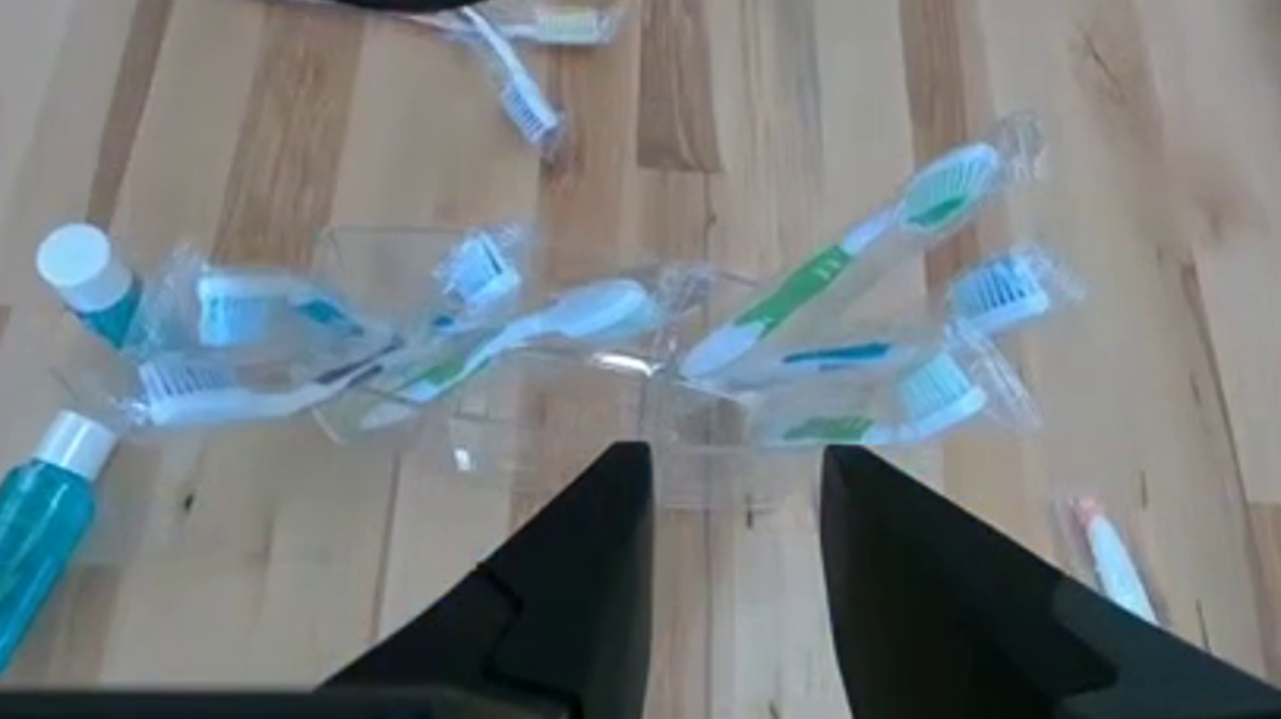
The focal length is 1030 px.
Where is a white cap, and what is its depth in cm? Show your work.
Position in the image: (83, 272)
Endpoints: (57, 231), (108, 307)
Span in the image = sqrt((108 - 57)^2 + (307 - 231)^2) = 92 px
True span: about 2.8 cm
Depth = focal length * true span / span in the image = 1030 * 2.8 / 92 = 31.3 cm
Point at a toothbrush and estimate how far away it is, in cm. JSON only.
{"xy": [944, 193], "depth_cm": 26.7}
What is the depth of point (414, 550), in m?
0.38
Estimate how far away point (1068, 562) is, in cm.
40.7
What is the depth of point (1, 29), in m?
0.46
